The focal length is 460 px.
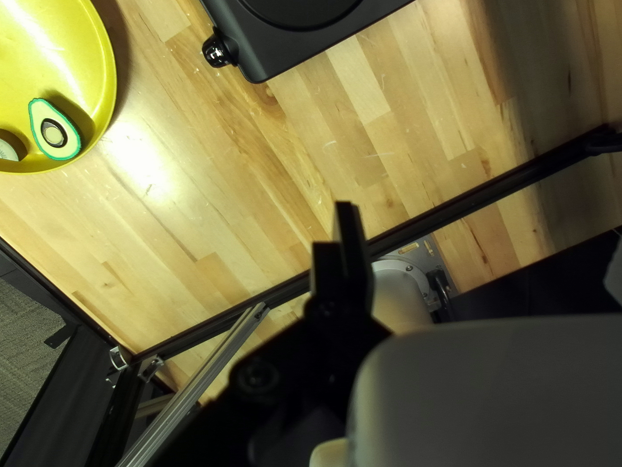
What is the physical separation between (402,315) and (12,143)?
0.476 metres

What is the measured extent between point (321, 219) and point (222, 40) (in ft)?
0.840

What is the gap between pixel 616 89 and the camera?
0.535 meters

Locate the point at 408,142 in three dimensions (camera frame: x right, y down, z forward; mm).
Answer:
(117, -109, 550)

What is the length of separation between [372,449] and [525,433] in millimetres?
20

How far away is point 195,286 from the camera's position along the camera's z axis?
2.106ft

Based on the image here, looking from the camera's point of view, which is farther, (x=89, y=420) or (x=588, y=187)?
(x=89, y=420)

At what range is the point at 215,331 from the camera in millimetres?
664

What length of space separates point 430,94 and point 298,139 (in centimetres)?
15.8

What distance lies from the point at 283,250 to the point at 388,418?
1.824 feet

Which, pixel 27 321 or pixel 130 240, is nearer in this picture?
pixel 130 240

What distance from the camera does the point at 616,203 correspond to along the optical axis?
2.028 feet

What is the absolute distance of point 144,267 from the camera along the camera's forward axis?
61.9 cm

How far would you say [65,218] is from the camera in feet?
1.869

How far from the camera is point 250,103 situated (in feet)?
1.672

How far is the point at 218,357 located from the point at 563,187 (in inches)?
19.64

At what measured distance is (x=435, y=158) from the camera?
564mm

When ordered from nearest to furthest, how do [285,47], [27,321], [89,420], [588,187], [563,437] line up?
[563,437] < [285,47] < [588,187] < [89,420] < [27,321]

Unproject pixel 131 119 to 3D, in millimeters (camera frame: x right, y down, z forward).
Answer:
(-203, -128, 509)

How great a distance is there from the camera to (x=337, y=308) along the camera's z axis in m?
0.103

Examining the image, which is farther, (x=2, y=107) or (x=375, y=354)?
(x=2, y=107)

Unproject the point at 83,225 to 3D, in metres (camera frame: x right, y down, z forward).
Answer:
(-0.291, -0.011, 0.576)

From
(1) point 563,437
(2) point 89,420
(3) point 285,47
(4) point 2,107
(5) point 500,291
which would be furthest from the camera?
(2) point 89,420
